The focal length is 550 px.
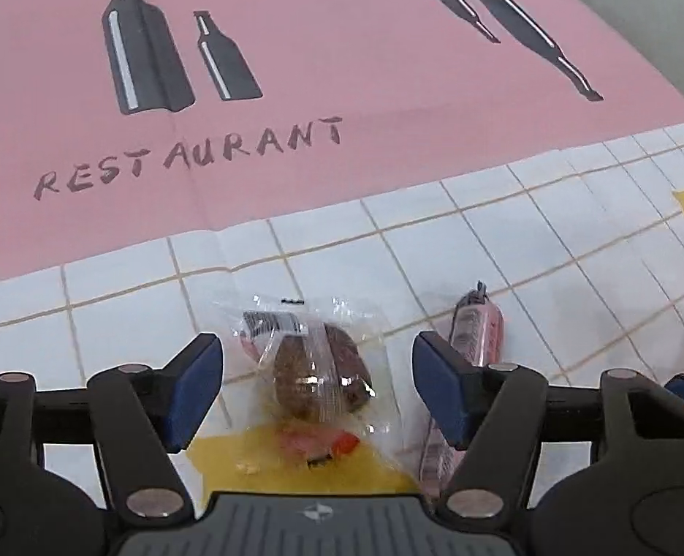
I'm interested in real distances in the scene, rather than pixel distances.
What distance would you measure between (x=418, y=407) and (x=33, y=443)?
0.160m

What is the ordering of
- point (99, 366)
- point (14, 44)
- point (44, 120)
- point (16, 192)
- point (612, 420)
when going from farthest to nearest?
1. point (14, 44)
2. point (44, 120)
3. point (16, 192)
4. point (99, 366)
5. point (612, 420)

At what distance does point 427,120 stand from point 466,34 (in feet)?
0.391

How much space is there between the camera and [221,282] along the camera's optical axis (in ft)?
0.728

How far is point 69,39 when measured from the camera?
11.27 inches

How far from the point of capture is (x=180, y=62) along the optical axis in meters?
0.292

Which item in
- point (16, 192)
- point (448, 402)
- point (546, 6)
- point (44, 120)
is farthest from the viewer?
point (546, 6)

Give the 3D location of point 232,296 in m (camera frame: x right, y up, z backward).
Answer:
(-0.045, -0.008, -0.219)

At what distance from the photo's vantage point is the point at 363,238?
25.0 centimetres

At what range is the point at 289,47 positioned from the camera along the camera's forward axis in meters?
0.318

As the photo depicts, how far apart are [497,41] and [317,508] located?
1.288 feet

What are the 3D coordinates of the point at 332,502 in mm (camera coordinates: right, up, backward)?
(-1, -28, -65)

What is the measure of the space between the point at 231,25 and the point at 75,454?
27.4 cm

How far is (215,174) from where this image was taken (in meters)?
0.251

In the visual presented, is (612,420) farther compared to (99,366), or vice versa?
(99,366)

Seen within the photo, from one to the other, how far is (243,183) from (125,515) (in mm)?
206

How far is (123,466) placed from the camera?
2.76 inches

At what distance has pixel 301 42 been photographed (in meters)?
0.324

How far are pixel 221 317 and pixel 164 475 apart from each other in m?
0.146

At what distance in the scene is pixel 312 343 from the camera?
0.191 meters

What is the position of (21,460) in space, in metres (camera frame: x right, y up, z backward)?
(-0.044, -0.027, -0.064)

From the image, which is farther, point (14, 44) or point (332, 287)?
point (14, 44)

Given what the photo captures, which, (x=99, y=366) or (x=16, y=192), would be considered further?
(x=16, y=192)
